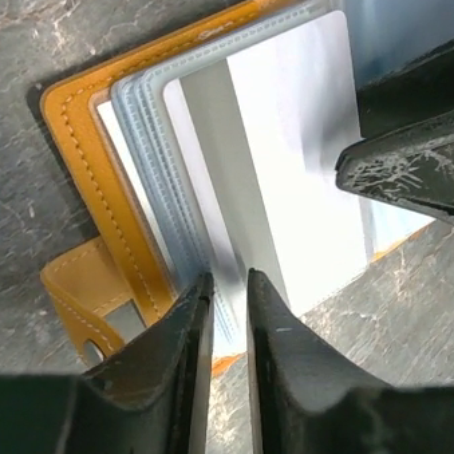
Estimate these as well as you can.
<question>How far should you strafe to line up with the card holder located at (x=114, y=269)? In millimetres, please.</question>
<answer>29 to the left</answer>
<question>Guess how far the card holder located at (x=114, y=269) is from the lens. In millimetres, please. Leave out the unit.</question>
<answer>136</answer>
